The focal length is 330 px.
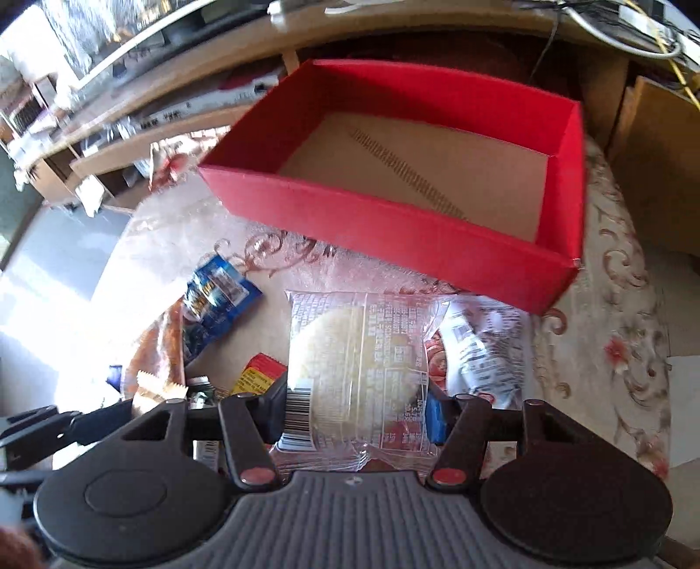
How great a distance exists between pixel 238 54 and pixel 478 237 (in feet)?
1.124

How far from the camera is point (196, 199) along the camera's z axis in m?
0.348

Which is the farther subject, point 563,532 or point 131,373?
point 131,373

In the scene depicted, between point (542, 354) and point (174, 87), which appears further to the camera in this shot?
point (174, 87)

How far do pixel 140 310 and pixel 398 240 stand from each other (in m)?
0.267

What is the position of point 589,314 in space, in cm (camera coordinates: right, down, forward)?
(17.1, 0.7, 19.1)

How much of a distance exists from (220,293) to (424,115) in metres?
0.265

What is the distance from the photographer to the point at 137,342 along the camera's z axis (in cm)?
22.0

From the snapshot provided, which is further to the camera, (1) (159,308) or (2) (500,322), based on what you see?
(1) (159,308)

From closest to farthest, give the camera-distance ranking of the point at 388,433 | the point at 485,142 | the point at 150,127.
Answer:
the point at 388,433, the point at 485,142, the point at 150,127

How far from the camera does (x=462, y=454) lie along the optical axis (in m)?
0.064

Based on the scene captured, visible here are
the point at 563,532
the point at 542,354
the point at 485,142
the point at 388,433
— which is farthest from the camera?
the point at 485,142

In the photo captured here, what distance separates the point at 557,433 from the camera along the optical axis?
0.228 feet

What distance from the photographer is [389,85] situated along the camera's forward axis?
0.276 meters

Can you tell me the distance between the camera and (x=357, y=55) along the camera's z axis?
13.37 inches

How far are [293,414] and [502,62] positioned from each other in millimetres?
470

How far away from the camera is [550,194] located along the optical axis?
0.229m

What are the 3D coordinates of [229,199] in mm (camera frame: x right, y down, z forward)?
(-109, -92, 263)

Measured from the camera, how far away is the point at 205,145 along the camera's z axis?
1.314 feet

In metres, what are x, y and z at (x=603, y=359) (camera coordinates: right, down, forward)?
(0.175, 0.039, 0.176)

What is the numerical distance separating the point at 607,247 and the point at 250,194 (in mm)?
295

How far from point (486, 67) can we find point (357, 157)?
232 millimetres

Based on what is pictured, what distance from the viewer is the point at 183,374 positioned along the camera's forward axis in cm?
19.9
